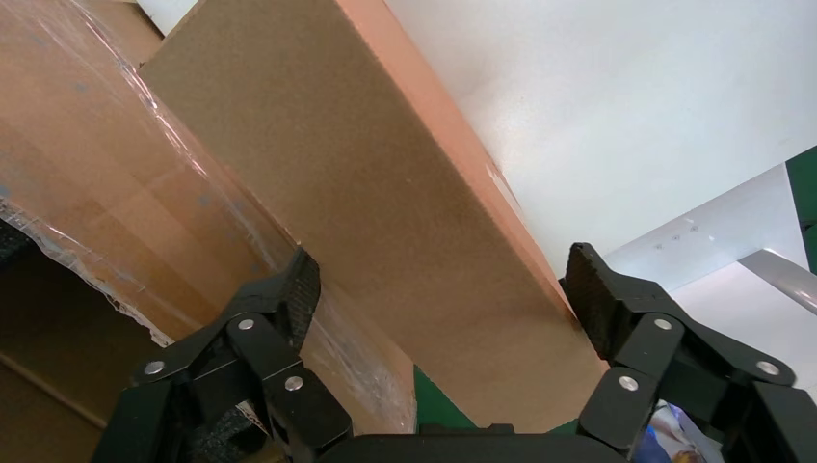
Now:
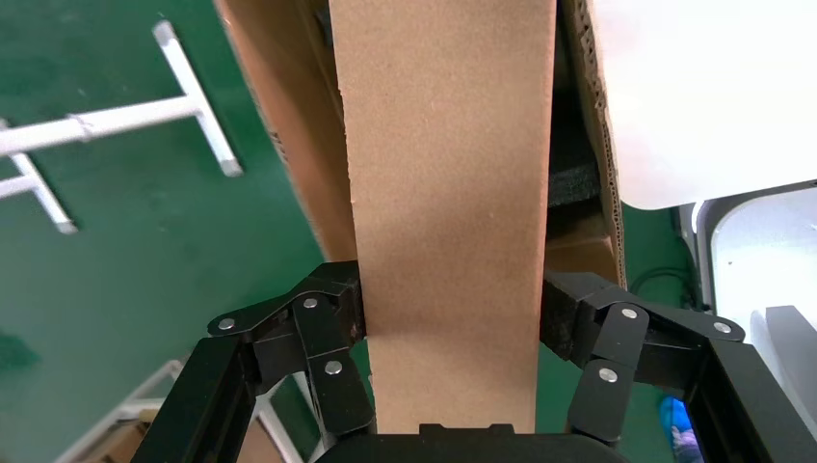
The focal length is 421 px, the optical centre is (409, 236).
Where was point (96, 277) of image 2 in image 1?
out of view
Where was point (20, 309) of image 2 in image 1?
out of view
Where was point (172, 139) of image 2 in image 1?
out of view
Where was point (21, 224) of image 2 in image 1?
out of view
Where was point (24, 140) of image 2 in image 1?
out of view
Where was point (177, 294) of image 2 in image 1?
out of view
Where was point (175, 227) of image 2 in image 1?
out of view
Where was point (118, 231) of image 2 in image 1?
out of view
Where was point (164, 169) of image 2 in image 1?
out of view
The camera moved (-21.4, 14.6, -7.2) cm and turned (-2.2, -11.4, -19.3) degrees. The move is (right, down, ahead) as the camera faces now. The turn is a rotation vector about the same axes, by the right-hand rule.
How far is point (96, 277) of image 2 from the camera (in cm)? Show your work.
Same point in image 1: out of view, so can't triangulate
Depth ≈ 197.3 cm
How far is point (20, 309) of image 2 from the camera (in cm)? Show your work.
Same point in image 1: out of view, so can't triangulate
Depth ≈ 226.0 cm
